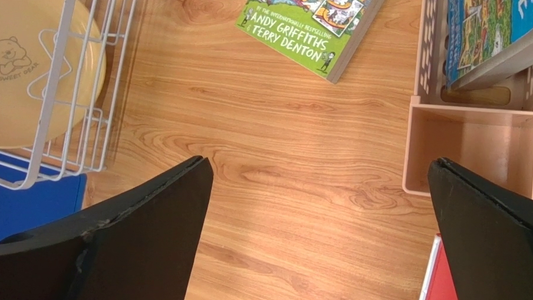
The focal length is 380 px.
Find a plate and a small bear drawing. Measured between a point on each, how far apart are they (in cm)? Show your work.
Plate: at (5, 0), depth ≈ 42.5 cm
Small bear drawing: at (10, 55), depth ≈ 43.1 cm
Offset in the image plane ≈ 6.1 cm
Depth offset = 43.1 − 42.5 = 0.6 cm
Total distance = √(offset in the image plane² + depth offset²) = √(6.1² + 0.6²) = 6.1 cm
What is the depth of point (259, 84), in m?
0.425
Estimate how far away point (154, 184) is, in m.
0.111
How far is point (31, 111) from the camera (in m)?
0.443
